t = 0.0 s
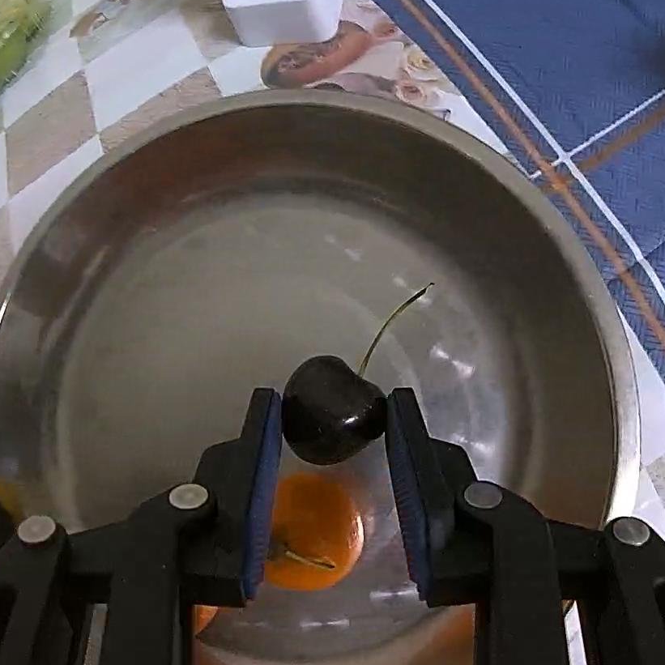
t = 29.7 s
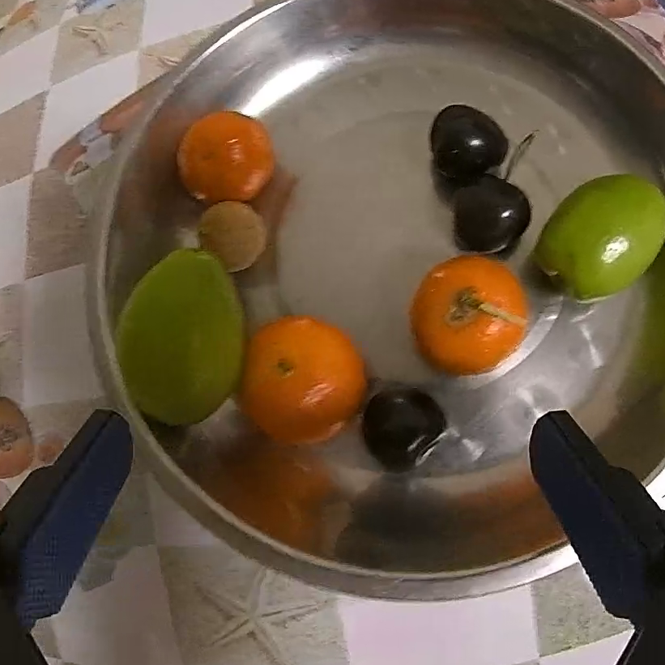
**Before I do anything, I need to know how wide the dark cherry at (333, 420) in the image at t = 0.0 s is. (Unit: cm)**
I'd say 2.6 cm.

